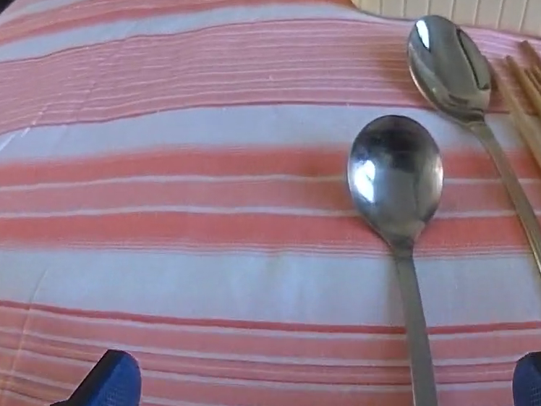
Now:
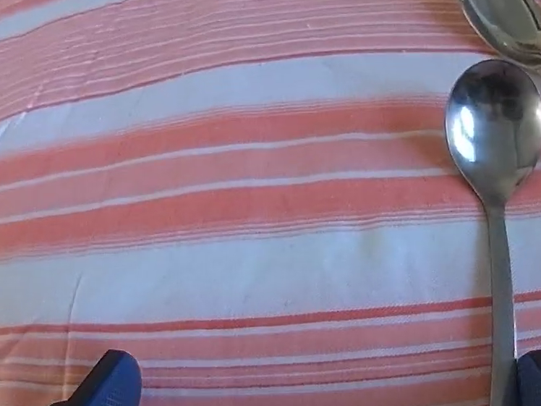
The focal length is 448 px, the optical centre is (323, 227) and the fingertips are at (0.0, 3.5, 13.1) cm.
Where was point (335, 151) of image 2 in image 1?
[262, 189]
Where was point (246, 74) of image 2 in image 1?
[208, 116]
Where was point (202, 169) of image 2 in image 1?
[155, 193]
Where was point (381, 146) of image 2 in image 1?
[301, 187]
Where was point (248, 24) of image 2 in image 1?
[220, 72]
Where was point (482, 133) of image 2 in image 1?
[383, 181]
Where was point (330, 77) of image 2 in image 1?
[276, 124]
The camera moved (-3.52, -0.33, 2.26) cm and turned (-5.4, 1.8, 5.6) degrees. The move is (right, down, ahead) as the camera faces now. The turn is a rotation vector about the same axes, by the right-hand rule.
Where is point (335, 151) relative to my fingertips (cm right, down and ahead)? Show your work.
Match in image 1: (262, 189)
Lens distortion: small
With the camera's turn undone = (262, 189) rotated by (5.4, -1.8, -5.6) degrees = (241, 153)
Disparity in x = 241 - 335 = -94 px
Pixels from centre = 241 - 323 = -82 px
Depth = (focal length * move right - pixels from centre * move ahead) / disparity = (448 * (-3.52) - (-82) * 2.26) / (-94) = (-1576.96 - (-185.32)) / (-94) = -1391.64 / (-94) = 14.8 cm
Right of the camera = (x - centre x) * depth / focal length = (335 - 323) * 14.8 / 448 = 0.4 cm
Down from the camera = (y - centre y) * depth / focal length = (151 - 227) * 14.8 / 448 = -2.5 cm
From the fingertips = (right, down, depth) - fingertips = (0.4, -2.5, 14.8) - (0.0, 3.5, 13.1) = (0.4, -6.0, 1.7) cm
Would the fingertips close on that exact spot? no
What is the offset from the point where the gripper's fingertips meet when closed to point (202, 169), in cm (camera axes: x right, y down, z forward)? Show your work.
Match in image 1: (155, 193)
Lens distortion: too large to triangulate
Depth by eye ~ 14.7 cm
Right of the camera ~ -4.1 cm
Down from the camera ~ -2.0 cm
From the fingertips = (right, down, depth) - fingertips = (-4.1, -2.0, 14.7) - (0.0, 3.5, 13.1) = (-4.1, -5.5, 1.6) cm
Would the fingertips close on that exact spot? no
